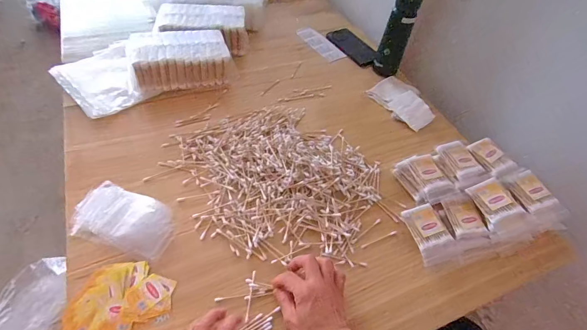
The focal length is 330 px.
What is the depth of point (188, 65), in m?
0.658
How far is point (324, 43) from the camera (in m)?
0.865
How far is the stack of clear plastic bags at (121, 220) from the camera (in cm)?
49.4
